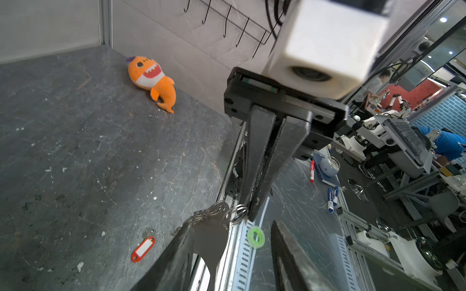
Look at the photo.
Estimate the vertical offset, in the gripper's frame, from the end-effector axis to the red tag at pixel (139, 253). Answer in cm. down 25.6
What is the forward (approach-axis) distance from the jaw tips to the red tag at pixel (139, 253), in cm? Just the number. 13.8
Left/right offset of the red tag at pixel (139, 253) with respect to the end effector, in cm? left 18.6
